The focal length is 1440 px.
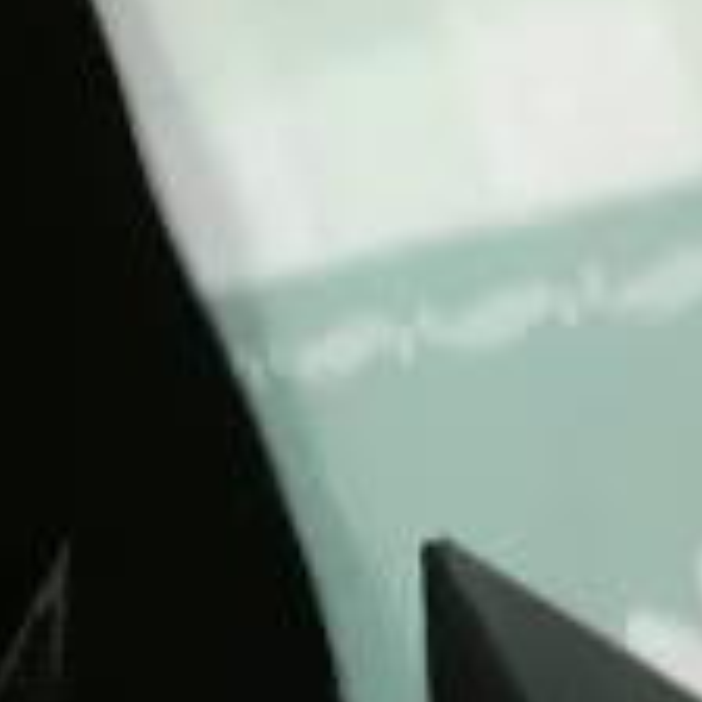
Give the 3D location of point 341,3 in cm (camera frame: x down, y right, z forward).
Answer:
(-7.2, -0.2, 29.6)

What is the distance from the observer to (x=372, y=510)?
1.063 ft

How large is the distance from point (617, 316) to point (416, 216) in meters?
0.046

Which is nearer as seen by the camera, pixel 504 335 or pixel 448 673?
pixel 448 673

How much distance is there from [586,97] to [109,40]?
103mm

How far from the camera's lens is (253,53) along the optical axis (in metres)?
0.306

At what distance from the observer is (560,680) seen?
0.151 meters

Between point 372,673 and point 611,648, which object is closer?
point 611,648

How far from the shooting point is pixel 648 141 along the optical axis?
28.2 cm

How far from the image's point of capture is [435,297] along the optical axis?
0.306 m

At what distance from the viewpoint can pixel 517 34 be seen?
0.286m

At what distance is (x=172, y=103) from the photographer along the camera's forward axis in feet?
1.034

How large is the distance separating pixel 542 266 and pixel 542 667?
15.1 cm

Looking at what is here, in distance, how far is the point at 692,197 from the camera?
0.926ft

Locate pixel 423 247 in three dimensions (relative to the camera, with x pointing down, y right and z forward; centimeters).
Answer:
(-2.2, 1.5, 30.4)

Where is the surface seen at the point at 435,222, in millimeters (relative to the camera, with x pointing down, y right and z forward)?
(-27, 18, 302)

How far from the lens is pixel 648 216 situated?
0.938 ft

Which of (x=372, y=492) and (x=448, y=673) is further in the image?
(x=372, y=492)

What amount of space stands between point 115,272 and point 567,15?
0.351ft

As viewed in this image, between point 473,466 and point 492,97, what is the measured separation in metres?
0.079
